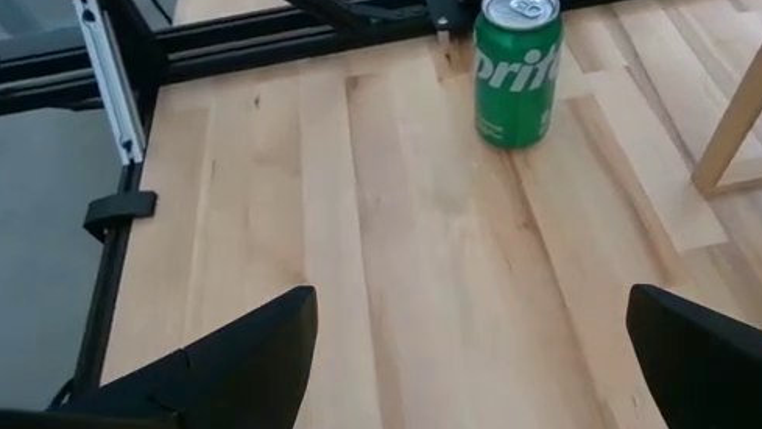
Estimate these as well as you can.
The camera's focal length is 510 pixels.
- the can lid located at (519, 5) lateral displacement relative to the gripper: Right: 5.2 centimetres.
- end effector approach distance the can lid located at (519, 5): 29.3 centimetres.
